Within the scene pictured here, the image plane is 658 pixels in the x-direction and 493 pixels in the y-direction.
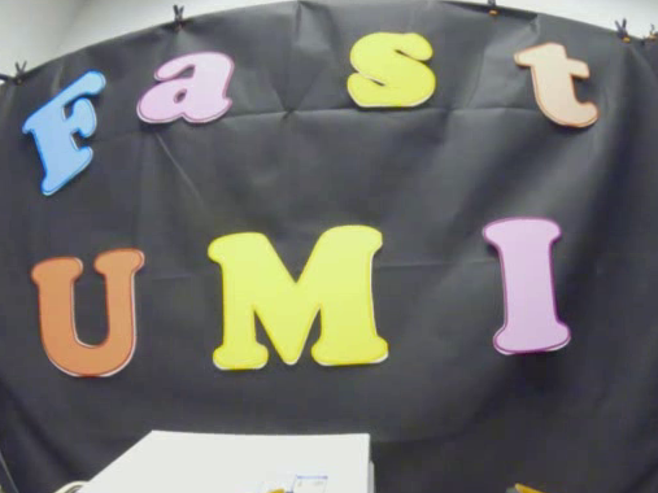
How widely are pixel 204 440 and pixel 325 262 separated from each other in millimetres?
433

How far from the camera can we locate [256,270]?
2.640 ft

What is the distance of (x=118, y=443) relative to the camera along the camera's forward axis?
722mm

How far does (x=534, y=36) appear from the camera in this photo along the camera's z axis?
0.829 meters

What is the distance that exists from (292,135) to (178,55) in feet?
1.356

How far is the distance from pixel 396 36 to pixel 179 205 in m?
0.634

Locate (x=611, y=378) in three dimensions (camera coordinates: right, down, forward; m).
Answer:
(0.605, 0.292, 0.697)

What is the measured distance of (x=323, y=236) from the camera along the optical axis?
80.9 cm

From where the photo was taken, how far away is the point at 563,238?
2.465 feet

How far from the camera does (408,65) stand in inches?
33.00

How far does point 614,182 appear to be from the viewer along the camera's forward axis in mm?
755

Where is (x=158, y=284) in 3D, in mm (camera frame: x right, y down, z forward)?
(-343, 72, 788)

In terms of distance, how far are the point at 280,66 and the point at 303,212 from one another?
391mm

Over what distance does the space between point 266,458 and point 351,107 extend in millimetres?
762

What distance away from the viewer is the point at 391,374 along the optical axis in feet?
2.456

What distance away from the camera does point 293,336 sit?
77.8 cm

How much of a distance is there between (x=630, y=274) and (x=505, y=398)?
417 mm

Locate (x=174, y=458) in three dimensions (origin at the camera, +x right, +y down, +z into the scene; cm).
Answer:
(-25.6, 35.6, 53.9)
